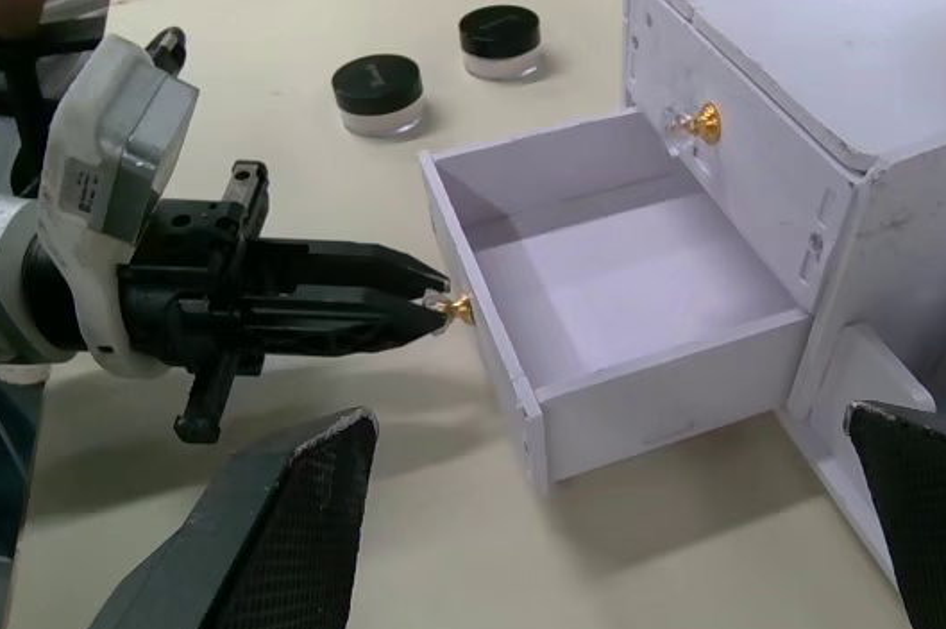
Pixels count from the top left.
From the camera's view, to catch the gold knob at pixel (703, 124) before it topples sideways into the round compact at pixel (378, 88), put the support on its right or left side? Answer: Left.
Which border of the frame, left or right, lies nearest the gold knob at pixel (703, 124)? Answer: Right.
